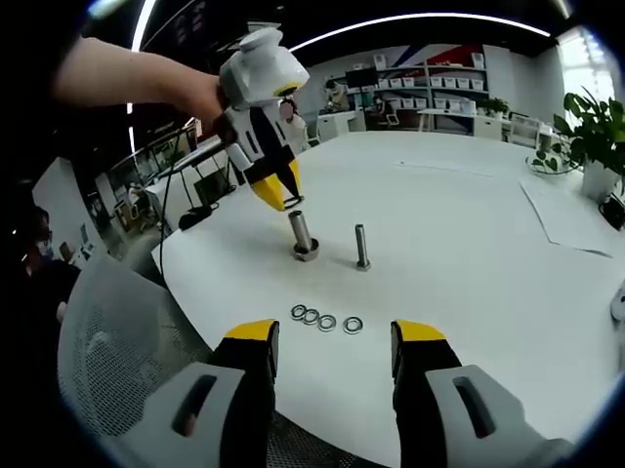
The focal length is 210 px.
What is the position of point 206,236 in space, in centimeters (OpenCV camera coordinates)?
(-27.8, 0.9, 41.6)

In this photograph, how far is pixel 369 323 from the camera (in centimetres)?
18.7

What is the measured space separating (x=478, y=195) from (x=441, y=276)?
0.243 metres

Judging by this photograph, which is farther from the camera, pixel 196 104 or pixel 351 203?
pixel 351 203

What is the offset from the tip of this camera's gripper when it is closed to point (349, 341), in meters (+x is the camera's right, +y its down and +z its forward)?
(0.009, 0.048, 0.047)

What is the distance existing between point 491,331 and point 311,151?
2.984ft

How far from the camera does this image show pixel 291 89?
0.170m

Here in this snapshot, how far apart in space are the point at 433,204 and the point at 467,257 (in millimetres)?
144

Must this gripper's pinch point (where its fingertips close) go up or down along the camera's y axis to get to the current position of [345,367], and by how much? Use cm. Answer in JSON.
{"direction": "down", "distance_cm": 6.4}

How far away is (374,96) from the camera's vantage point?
4.029 m

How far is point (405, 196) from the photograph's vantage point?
378mm

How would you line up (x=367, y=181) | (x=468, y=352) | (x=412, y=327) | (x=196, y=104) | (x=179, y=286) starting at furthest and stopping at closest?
(x=367, y=181) > (x=179, y=286) > (x=196, y=104) > (x=468, y=352) > (x=412, y=327)

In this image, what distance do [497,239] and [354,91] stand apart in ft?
14.900

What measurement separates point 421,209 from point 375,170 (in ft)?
0.769

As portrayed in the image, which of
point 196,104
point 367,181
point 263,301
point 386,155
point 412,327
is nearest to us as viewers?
point 412,327

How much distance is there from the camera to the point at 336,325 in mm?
193

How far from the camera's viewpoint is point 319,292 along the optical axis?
23.4 cm

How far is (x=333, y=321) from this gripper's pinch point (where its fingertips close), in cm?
7.8

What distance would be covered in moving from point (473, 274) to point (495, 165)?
0.485 metres

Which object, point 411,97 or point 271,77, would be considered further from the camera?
point 411,97

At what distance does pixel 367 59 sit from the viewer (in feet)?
12.131

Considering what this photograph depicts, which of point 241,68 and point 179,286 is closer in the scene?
point 241,68

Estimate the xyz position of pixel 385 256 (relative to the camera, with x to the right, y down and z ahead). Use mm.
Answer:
(74, 32, 259)

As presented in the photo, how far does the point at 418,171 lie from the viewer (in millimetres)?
474

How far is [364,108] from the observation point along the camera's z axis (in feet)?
11.239

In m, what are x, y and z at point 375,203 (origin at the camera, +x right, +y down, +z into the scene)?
(0.090, -0.055, 0.380)

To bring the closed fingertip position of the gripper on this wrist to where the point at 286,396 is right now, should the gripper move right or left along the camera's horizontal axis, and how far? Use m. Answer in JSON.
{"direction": "left", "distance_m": 0.047}
